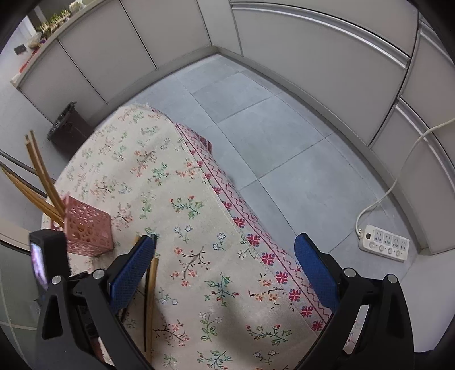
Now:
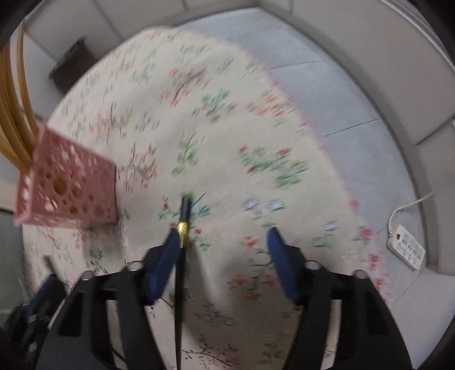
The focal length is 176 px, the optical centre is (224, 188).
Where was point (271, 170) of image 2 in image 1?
[186, 209]
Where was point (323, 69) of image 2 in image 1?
[274, 104]
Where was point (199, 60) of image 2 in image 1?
[151, 141]
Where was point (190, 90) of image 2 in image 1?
[147, 165]
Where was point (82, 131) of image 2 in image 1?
[85, 193]
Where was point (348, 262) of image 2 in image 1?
[241, 259]
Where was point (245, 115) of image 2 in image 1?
[174, 179]
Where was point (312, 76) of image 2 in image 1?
[264, 114]
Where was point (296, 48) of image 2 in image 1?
[250, 90]
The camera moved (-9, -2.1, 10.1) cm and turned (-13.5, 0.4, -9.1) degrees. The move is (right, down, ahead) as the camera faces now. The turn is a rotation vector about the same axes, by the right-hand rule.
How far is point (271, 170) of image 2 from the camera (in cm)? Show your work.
Same point in image 1: (186, 209)
Lens distortion: small
Without the rotation = (186, 209) rotated by (13.5, -0.4, 9.1) degrees = (185, 161)
Disparity in x = 185 − 271 = -86 px
Pixels from centre = 185 − 224 = -39 px
Depth = (focal length × move right − pixels from centre × move ahead) ÷ disparity = (176 × (-9) − (-39) × 10.1) ÷ (-86) = (-1584 − (-393.9)) ÷ (-86) = -1190.1 ÷ (-86) = 13.8 cm
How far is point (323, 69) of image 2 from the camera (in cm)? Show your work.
Same point in image 1: (274, 104)
Lens distortion: too large to triangulate
Estimated depth ≈ 44.5 cm
